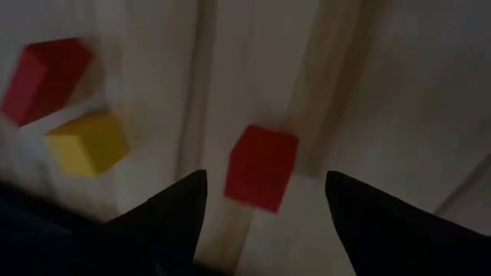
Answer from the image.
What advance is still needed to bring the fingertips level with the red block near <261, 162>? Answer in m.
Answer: 0.01 metres
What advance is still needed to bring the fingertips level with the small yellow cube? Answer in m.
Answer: 0.04 metres
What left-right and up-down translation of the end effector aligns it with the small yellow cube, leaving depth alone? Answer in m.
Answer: left 0.11 metres; up 0.00 metres
